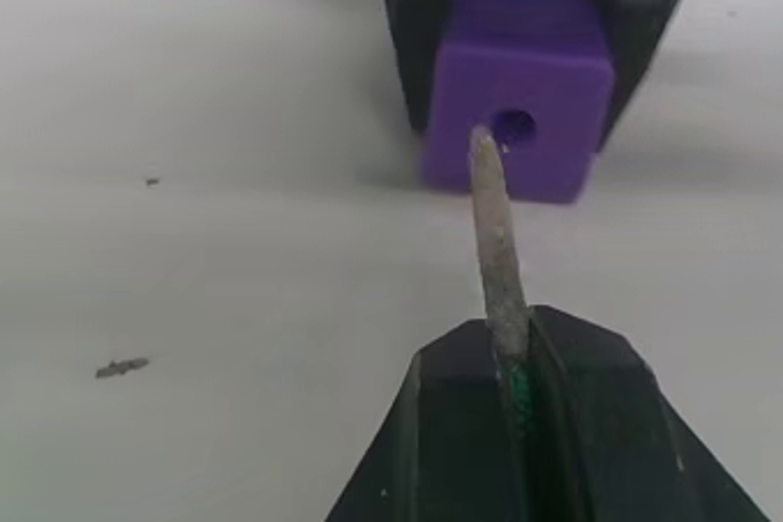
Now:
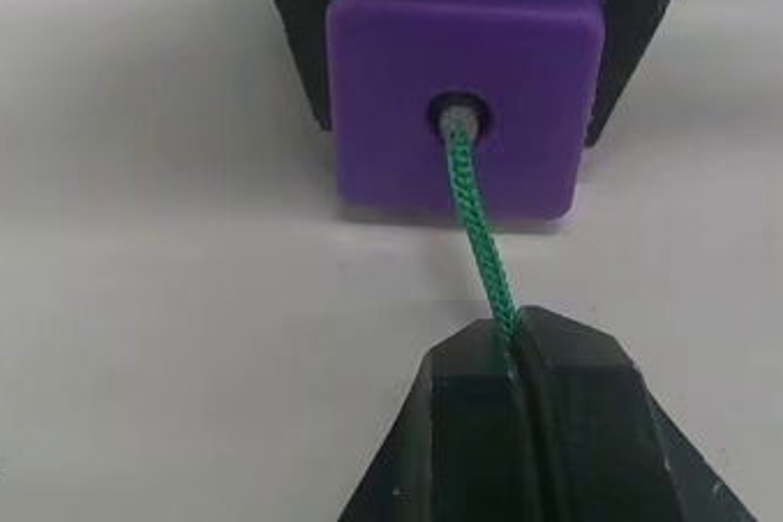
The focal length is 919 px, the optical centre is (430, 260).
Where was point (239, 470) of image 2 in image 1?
[322, 387]
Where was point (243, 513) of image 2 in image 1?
[321, 415]
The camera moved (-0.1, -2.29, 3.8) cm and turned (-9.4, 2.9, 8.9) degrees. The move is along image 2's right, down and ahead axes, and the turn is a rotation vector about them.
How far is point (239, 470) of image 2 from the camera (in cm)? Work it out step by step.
Match in image 1: (322, 387)
Lens distortion: small
Corrected for the turn = (322, 387) rotated by (9.4, -2.9, -8.9) degrees = (285, 255)
Shift in y = 255 - 470 = -215 px
Pixels from centre = 255 - 260 = -5 px
Depth = (focal length * move down - pixels from centre * move ahead) / shift = (919 * (-2.29) - (-5) * 3.8) / (-215) = (-2104.51 - (-19)) / (-215) = -2085.51 / (-215) = 9.7 cm
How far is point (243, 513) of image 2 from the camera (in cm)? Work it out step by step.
Match in image 1: (321, 415)
Lens distortion: small
Corrected for the turn = (321, 415) rotated by (9.4, -2.9, -8.9) degrees = (289, 282)
Shift in y = 282 - 513 = -231 px
Pixels from centre = 282 - 260 = 22 px
Depth = (focal length * move down - pixels from centre * move ahead) / shift = (919 * (-2.29) - 22 * 3.8) / (-231) = (-2104.51 - 83.6) / (-231) = -2188.11 / (-231) = 9.5 cm
